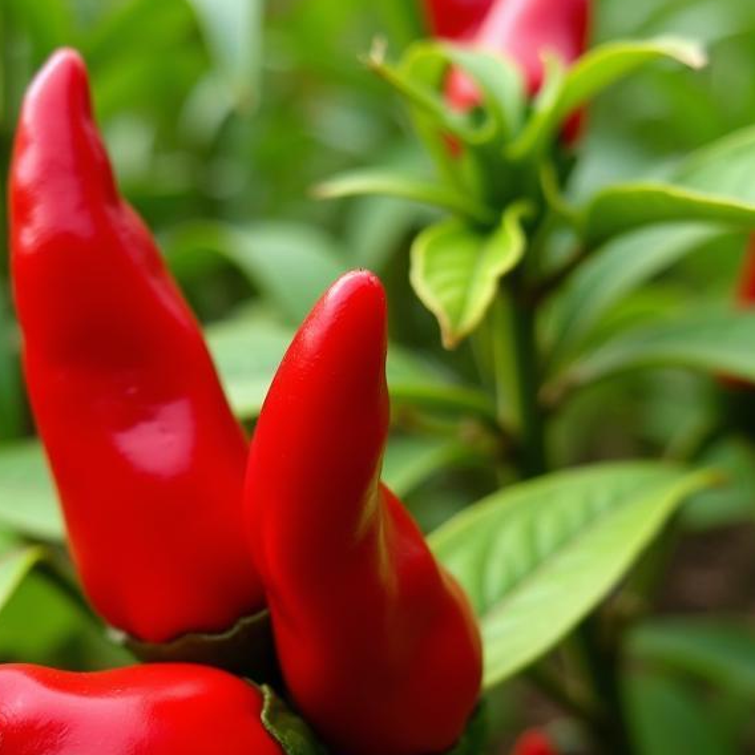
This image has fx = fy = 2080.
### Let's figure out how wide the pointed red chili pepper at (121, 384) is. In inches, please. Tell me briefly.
I'd put it at 0.7 inches.

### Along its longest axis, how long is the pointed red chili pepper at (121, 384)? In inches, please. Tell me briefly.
2.3 inches or so.

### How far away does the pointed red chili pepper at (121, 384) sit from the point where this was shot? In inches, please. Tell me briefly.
It's about 8.2 inches away.

